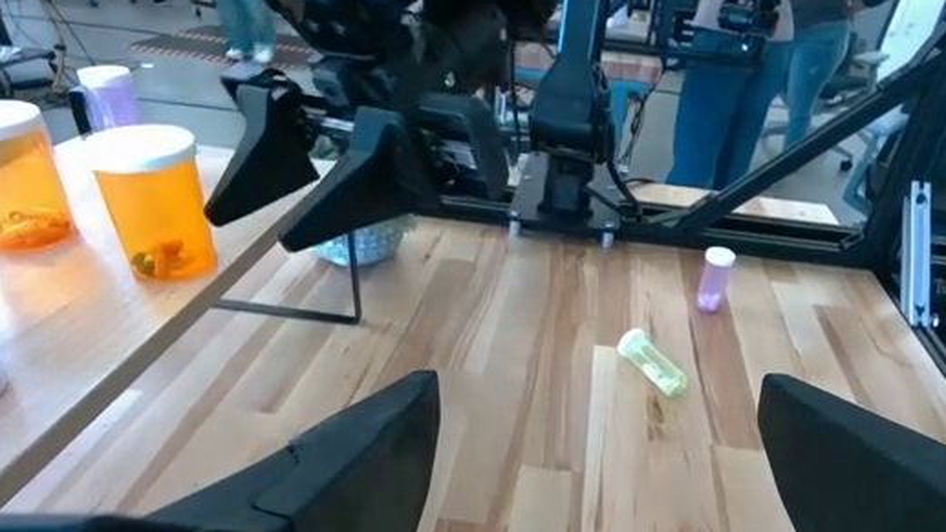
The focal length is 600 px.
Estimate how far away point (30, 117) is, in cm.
28.8
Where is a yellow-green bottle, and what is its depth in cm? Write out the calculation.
Location: (637, 350)
Edge pixels: (625, 335), (682, 391)
Span in pixels = √((682 - 625)² + (391 - 335)²) = 80 px
Physical span ≈ 6.6 cm
Distance from the camera = focal length · physical span / span in pixels = 600 · 6.6 / 80 = 49.5 cm
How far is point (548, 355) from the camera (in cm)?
50.2
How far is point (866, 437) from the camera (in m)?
0.079
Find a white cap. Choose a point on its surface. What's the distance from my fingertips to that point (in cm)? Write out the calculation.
Where the fingertips would meet: pixel (613, 403), depth ≈ 11.0 cm
White cap: pixel (134, 148), depth ≈ 27.8 cm
Forward = object depth - fingertip depth = 27.8 - 11.0 = 16.8 cm
Right of the fingertips ≈ -21.1 cm
Down from the fingertips ≈ -9.1 cm
Distance = √(forward² + right² + down²) = √(16.8² + (-21.1)² + (-9.1)²) = 28.5 cm
